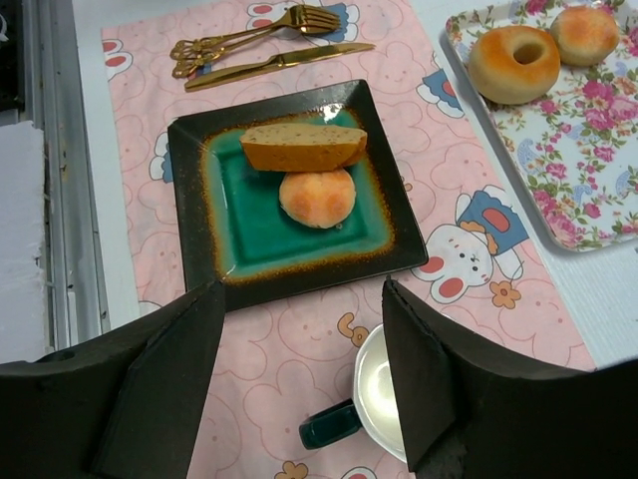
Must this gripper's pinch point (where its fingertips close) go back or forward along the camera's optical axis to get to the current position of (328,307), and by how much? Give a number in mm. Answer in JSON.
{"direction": "forward", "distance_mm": 190}

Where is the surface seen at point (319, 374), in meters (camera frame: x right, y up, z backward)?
(0.000, -0.107, -0.322)

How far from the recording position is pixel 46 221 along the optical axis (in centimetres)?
38.6

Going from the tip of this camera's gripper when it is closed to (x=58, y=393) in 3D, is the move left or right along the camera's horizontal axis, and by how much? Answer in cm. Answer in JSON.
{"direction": "left", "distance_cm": 2.9}

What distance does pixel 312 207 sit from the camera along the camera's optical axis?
334mm

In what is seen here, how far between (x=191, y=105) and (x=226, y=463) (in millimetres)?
352

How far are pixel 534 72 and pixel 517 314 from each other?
0.237 m

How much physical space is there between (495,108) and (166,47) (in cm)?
37.9

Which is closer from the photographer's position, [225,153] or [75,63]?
[225,153]

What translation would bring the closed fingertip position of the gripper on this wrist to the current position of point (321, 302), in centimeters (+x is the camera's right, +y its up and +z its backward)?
(0.8, -3.3, -19.2)

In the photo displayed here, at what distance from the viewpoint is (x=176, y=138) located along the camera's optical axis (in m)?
0.384

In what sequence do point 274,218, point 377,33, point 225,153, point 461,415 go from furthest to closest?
point 377,33 > point 225,153 > point 274,218 > point 461,415

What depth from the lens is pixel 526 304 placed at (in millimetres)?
339

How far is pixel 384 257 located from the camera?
0.338 metres

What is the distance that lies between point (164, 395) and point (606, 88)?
0.512 metres

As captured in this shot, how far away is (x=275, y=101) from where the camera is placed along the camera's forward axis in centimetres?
39.6

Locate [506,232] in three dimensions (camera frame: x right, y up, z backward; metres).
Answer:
(0.175, 0.013, -0.362)

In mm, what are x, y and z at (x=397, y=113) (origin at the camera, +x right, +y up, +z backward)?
(82, 140, -412)

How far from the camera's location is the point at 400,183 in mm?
357

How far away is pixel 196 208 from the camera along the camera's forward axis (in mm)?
362

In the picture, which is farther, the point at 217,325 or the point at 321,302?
the point at 321,302

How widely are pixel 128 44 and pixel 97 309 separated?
1.040 ft

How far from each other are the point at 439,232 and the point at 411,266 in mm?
56

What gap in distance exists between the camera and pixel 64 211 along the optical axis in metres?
0.394

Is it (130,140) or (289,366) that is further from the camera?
(130,140)

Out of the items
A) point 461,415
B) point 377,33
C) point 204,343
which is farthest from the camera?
point 377,33

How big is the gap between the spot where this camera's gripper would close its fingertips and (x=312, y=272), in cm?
19.0
